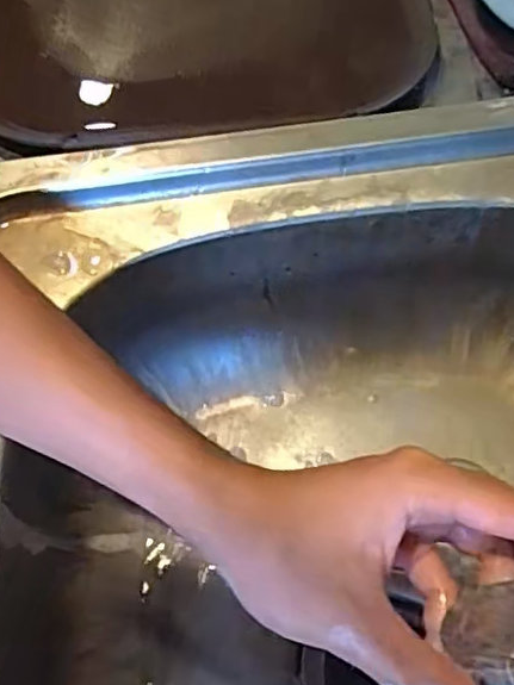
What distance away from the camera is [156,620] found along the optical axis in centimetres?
41.9

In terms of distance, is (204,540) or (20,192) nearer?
(204,540)

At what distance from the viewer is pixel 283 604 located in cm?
26.7

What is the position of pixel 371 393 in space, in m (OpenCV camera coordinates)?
(0.077, 0.031, 0.470)

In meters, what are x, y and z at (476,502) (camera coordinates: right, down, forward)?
(0.080, 0.056, 0.257)

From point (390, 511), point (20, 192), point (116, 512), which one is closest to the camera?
point (390, 511)

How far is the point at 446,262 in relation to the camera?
431 millimetres

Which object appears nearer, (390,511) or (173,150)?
(390,511)

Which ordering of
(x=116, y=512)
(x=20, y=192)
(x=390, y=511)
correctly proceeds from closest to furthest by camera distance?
(x=390, y=511), (x=20, y=192), (x=116, y=512)

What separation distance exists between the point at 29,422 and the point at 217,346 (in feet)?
0.564

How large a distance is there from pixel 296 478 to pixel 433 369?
21.3 cm

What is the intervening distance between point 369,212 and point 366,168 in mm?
25

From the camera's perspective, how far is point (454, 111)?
386mm

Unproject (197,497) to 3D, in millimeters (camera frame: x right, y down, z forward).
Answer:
(-24, 60, 282)

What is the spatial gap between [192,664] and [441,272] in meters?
0.277

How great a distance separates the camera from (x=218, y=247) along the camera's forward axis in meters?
0.388

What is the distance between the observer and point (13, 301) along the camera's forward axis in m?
0.308

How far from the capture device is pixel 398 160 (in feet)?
1.250

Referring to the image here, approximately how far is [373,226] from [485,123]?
8.6cm

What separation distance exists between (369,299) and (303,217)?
0.098 m

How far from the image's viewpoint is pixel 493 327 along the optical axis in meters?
0.462

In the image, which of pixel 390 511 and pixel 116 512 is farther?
pixel 116 512

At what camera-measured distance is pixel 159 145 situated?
0.384 meters
